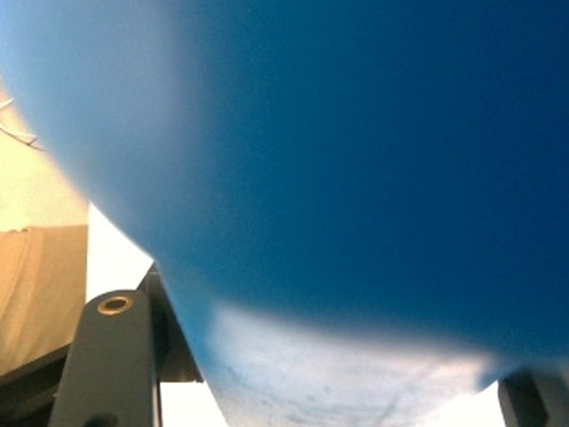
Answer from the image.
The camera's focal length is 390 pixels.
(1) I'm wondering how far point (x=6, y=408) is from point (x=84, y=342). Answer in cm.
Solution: 1.6 cm
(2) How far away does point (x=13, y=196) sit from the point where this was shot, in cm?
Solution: 114.6 cm
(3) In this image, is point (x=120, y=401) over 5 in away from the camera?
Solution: No
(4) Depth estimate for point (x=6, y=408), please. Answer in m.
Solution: 0.063 m
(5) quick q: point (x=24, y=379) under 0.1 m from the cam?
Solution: Yes
